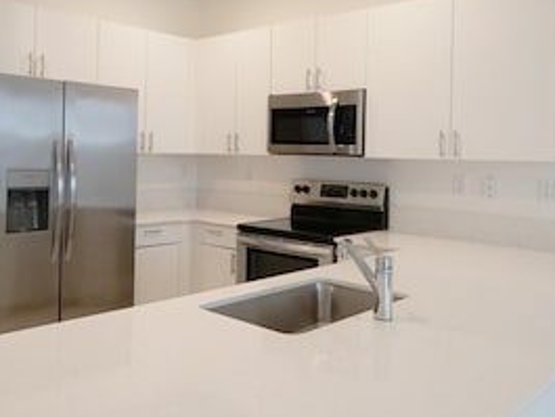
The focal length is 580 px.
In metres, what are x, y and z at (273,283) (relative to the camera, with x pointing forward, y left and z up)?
(2.20, 0.02, -0.27)

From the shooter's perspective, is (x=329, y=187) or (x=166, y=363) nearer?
(x=166, y=363)

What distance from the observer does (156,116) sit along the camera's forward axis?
4135 mm

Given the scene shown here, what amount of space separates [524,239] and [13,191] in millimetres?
2732

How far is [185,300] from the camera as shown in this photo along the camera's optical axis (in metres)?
1.96

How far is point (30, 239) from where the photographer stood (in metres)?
3.08

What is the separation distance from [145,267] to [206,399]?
2773 millimetres

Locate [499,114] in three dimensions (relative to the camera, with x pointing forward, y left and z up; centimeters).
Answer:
(296, -109, 48)

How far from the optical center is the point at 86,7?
160 inches

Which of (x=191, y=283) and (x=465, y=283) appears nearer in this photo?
(x=465, y=283)

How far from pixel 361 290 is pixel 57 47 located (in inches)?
98.2

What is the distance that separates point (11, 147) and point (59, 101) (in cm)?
38

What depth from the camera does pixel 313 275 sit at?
235 centimetres

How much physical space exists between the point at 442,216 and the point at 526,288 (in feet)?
4.18

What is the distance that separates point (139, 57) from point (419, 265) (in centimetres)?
245

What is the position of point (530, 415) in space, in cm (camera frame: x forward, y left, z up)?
(211, -84, -69)

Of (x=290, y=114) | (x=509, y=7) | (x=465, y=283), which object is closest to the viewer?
(x=465, y=283)

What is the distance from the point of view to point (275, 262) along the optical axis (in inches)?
139

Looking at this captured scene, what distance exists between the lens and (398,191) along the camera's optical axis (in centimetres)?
372

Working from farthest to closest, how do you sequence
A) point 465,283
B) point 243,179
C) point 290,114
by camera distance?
point 243,179 → point 290,114 → point 465,283

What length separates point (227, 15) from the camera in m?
4.70

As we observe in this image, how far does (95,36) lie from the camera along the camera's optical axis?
145 inches

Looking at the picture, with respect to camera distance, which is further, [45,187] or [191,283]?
[191,283]
